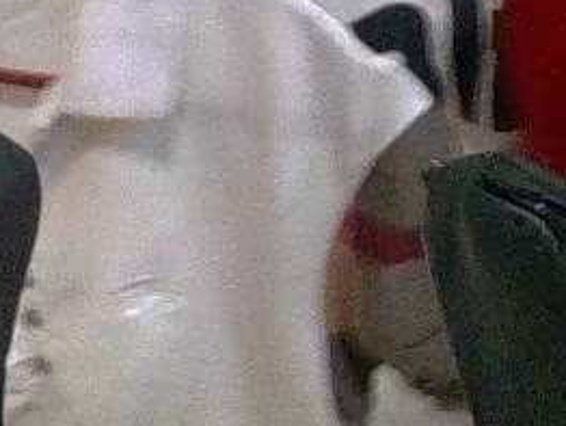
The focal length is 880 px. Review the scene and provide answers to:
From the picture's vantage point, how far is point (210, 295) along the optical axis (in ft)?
1.26

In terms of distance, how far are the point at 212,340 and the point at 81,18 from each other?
161mm

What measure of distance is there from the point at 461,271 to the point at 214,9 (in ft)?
0.74

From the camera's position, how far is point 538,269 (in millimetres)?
81

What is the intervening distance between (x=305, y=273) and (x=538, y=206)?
27.1 cm

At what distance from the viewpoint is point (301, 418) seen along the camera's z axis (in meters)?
0.41

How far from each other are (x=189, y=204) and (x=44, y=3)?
0.10m

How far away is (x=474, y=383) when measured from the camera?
95 mm

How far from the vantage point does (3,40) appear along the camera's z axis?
351 mm

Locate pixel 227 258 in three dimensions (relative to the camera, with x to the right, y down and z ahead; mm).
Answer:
(-24, 19, 369)

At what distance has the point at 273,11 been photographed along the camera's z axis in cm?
30.4

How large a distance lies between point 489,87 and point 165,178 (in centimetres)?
26.4

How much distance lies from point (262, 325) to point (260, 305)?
0.034 ft

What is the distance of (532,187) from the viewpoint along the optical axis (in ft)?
0.29

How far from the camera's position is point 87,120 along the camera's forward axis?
343 millimetres

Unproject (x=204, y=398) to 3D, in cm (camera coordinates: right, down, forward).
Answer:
(-3.8, 8.6, 41.8)

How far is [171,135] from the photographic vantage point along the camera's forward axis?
33.9 centimetres

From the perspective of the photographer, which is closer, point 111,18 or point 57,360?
point 111,18

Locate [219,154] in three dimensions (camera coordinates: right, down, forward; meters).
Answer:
(-0.025, -0.022, 0.340)
